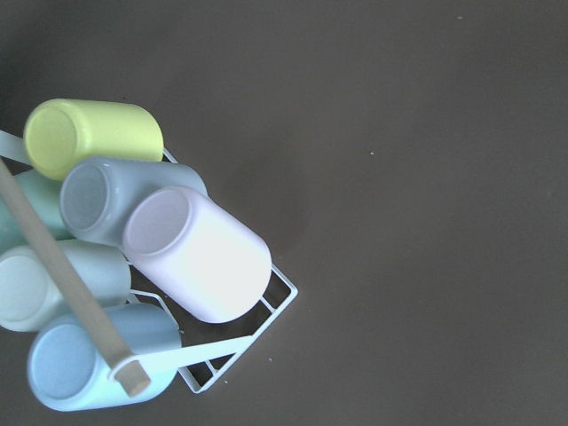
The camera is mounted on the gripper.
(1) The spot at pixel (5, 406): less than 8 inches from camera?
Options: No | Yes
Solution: No
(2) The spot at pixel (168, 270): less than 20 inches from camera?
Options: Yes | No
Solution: Yes
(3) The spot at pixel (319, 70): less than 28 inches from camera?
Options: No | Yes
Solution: Yes
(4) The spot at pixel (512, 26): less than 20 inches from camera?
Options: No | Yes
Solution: Yes
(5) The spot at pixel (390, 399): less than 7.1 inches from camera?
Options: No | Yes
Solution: No
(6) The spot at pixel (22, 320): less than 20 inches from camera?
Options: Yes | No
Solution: Yes
